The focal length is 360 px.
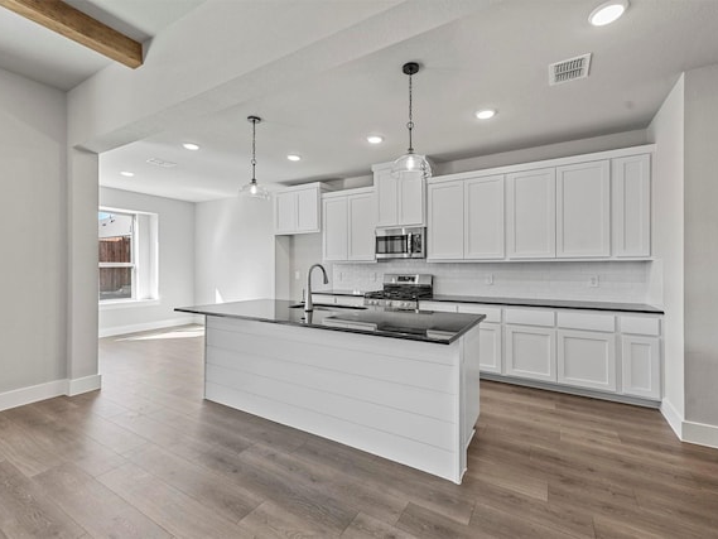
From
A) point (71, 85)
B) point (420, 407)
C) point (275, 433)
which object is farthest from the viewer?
point (71, 85)

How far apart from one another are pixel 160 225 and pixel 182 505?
21.3 ft

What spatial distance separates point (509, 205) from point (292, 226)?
3.24 m

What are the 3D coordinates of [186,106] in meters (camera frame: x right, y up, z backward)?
(-1.20, 1.13, -2.54)

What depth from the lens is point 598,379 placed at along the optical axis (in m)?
3.24

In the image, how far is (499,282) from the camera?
433 cm

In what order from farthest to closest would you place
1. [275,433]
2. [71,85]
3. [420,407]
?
[71,85] → [275,433] → [420,407]

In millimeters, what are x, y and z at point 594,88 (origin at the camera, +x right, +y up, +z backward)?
(1835, 1401, -2751)

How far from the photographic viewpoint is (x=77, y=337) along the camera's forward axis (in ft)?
11.5

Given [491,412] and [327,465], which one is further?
[491,412]

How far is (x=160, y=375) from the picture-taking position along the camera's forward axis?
410 centimetres

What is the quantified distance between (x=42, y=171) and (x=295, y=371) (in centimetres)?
298

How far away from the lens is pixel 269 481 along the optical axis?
207cm

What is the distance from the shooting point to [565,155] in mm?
3894

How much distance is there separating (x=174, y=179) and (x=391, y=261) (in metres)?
3.73

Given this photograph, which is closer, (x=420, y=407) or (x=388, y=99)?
(x=420, y=407)

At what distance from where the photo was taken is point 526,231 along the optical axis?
3.83 m

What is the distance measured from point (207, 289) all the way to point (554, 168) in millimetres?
6712

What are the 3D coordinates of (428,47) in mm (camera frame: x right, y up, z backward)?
(442, 1404, -2270)

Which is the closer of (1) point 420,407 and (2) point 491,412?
(1) point 420,407

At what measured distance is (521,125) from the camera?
11.4 feet

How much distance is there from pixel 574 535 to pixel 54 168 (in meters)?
4.75

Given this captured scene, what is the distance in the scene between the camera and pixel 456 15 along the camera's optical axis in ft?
5.28
